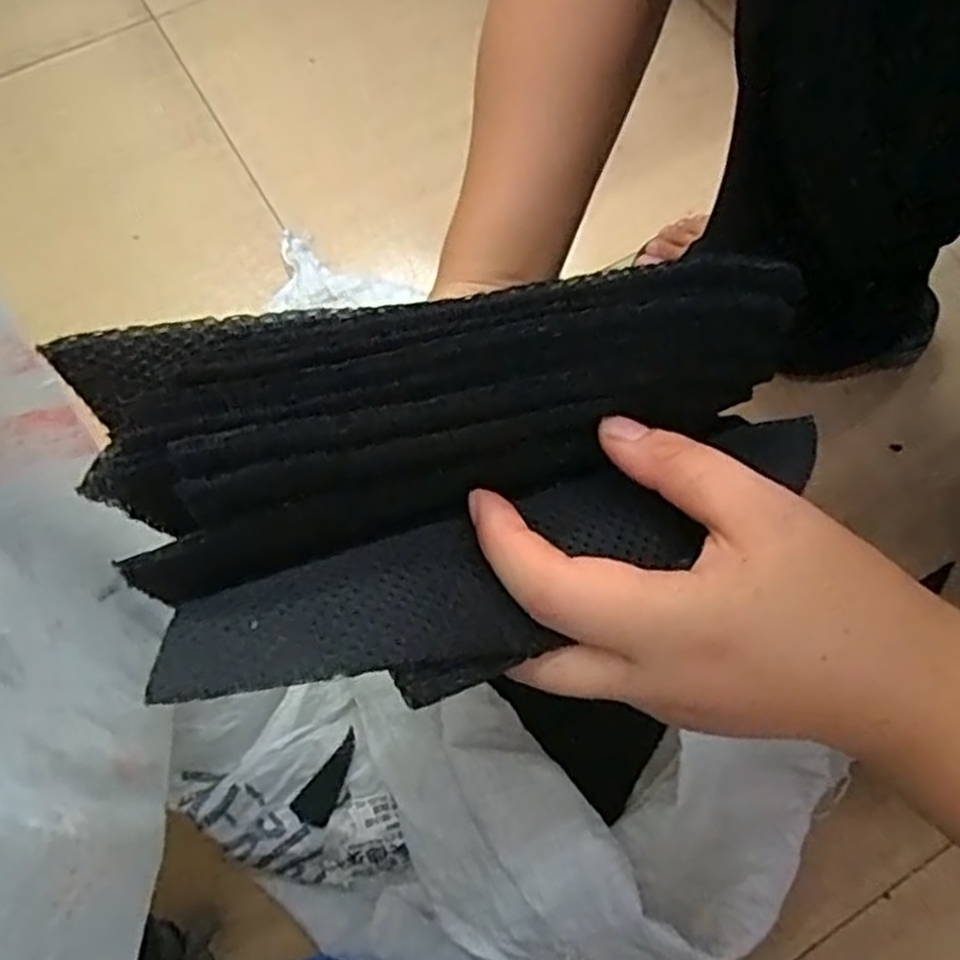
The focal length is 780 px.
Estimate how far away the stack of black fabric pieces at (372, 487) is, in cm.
21.7
